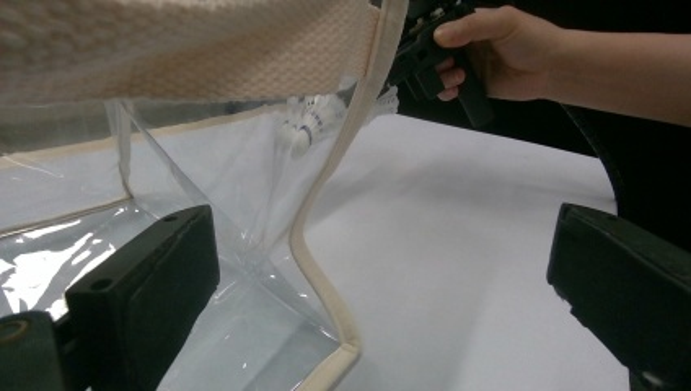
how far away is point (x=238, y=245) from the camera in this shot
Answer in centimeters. 25.8 centimeters
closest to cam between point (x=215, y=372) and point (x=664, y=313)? Point (x=664, y=313)
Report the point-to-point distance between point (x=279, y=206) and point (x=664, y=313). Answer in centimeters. 27.9 centimeters
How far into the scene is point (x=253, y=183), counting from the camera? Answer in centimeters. 35.5 centimeters
